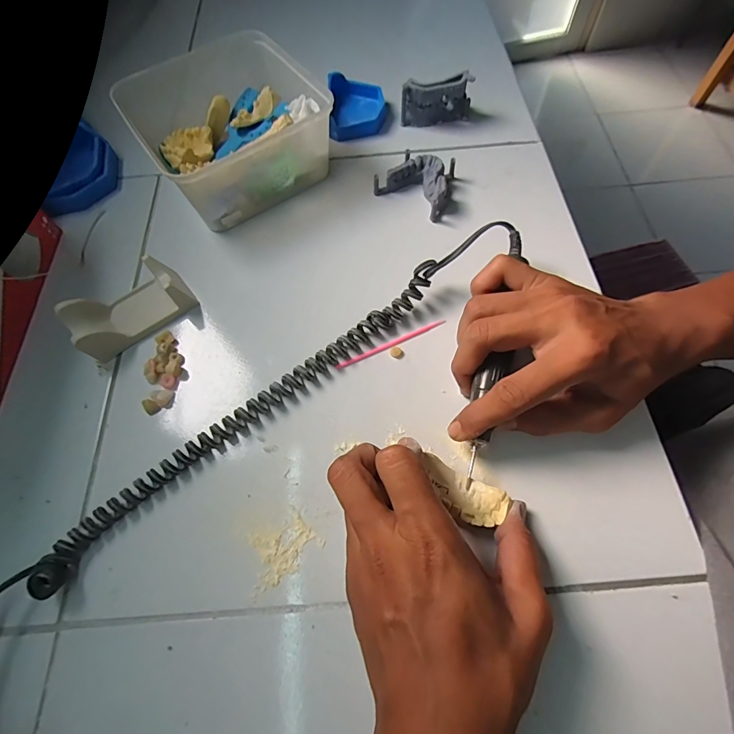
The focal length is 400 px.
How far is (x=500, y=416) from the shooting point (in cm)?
24.0

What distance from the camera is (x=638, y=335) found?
0.241 meters

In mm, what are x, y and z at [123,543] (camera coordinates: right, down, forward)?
(-163, 118, 266)

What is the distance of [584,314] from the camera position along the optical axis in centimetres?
23.4

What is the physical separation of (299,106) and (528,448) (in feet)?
1.170

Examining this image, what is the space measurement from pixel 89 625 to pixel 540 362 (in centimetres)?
32.1

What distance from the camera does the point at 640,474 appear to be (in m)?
0.269

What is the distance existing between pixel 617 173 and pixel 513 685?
1.700 metres

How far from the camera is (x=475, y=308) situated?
270 mm

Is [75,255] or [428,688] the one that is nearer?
[428,688]

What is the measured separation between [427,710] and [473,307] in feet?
0.718

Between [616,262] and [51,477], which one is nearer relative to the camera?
[51,477]

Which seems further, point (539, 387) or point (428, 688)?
point (539, 387)

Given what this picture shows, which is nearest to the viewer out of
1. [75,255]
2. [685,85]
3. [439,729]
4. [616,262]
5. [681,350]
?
[439,729]

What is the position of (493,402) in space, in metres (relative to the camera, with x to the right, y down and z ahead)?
(0.077, 0.021, 0.241)

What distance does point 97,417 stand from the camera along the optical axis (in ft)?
1.001

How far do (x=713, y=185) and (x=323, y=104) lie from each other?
165.7cm

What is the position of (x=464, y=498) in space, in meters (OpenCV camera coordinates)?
(0.062, 0.084, 0.252)

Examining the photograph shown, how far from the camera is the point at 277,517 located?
268mm

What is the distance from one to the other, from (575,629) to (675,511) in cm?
10.1

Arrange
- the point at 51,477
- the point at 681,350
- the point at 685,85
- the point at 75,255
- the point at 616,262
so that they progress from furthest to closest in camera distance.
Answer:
1. the point at 685,85
2. the point at 616,262
3. the point at 75,255
4. the point at 51,477
5. the point at 681,350

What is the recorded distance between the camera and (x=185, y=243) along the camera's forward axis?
0.377 meters

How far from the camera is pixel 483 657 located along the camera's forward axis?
18.0 centimetres
